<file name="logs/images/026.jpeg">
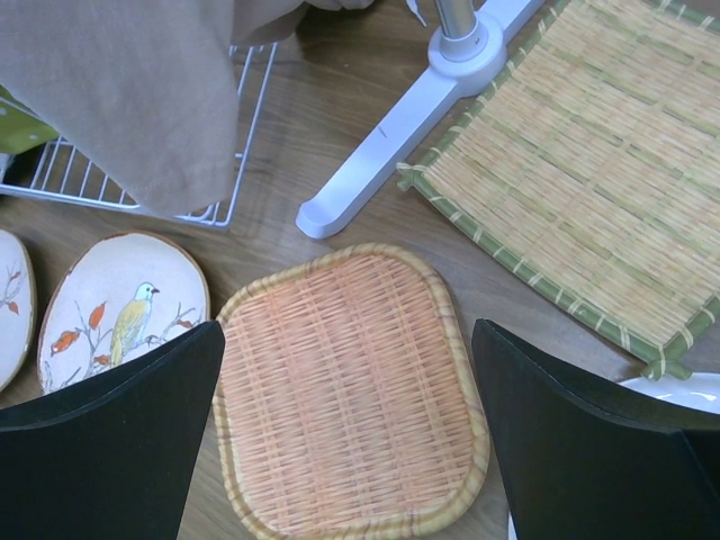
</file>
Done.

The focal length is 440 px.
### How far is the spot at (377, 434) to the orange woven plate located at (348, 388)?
0.038 m

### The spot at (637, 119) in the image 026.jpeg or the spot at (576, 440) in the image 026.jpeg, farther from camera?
the spot at (637, 119) in the image 026.jpeg

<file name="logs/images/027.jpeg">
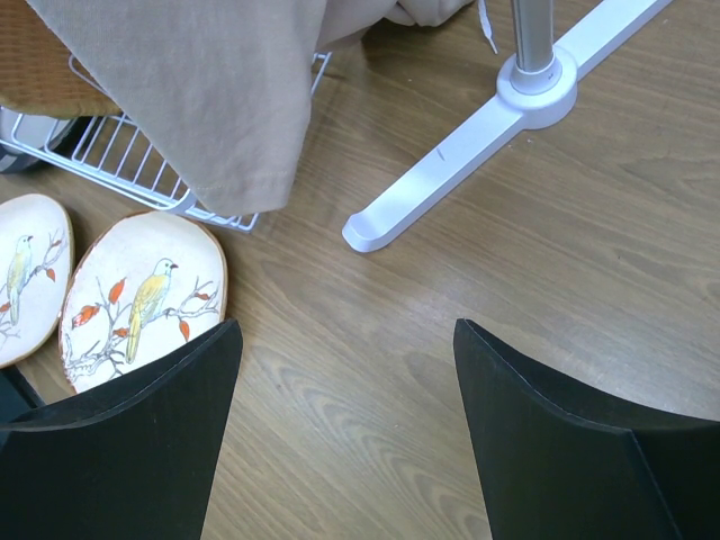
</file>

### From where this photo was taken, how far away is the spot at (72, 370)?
0.422 m

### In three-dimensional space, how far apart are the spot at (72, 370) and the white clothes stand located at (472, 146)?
0.421 m

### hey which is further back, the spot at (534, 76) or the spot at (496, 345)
the spot at (534, 76)

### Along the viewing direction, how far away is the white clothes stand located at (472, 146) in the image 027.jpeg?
0.337 m

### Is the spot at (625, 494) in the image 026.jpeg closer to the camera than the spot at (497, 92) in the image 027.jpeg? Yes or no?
yes

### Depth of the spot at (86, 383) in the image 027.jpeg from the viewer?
0.417 m

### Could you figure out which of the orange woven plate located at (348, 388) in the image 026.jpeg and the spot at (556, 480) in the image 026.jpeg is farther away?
the orange woven plate located at (348, 388) in the image 026.jpeg

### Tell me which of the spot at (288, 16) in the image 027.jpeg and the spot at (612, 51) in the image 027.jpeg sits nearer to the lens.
the spot at (288, 16) in the image 027.jpeg

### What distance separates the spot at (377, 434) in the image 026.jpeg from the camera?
0.310 m

